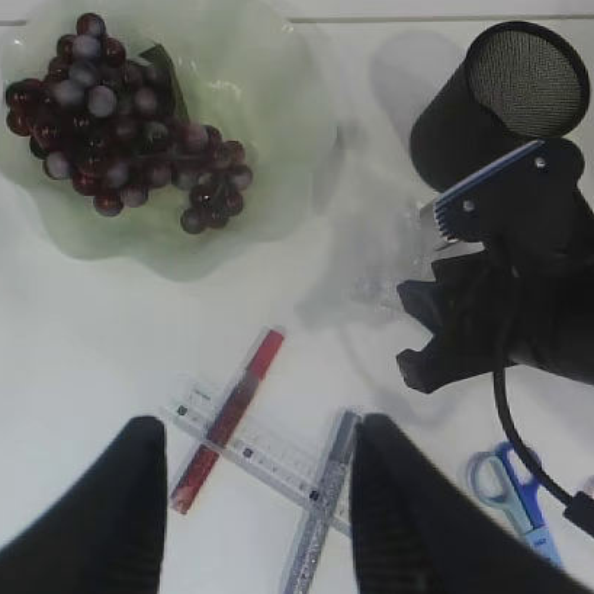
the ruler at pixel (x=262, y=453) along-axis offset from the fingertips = 11.5 in
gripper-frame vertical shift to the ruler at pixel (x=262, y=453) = down by 8.0 in
